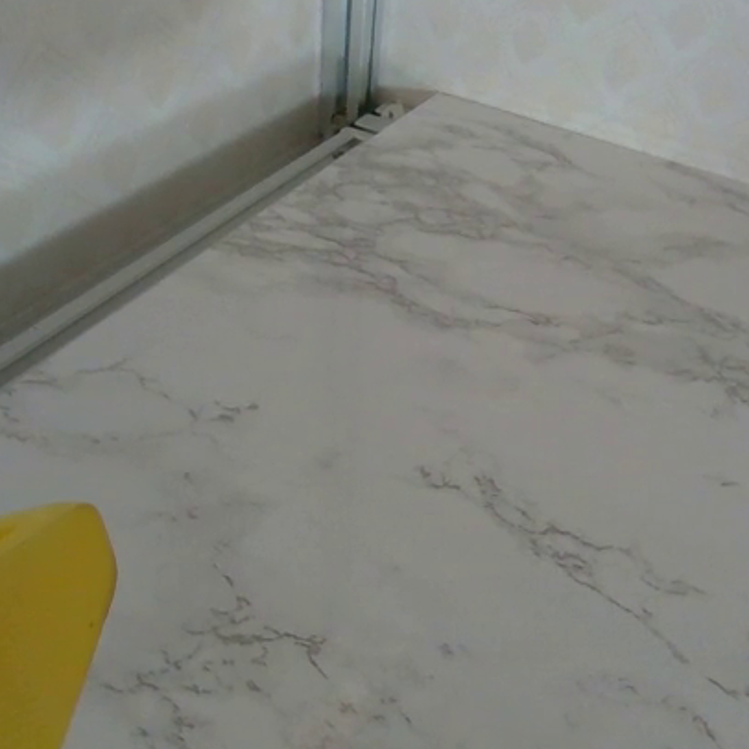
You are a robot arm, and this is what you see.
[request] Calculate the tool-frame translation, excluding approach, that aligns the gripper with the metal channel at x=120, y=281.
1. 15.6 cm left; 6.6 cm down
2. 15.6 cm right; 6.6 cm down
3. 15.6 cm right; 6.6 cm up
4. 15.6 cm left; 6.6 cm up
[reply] 1
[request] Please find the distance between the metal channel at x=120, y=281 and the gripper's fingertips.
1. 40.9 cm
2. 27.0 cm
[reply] 2
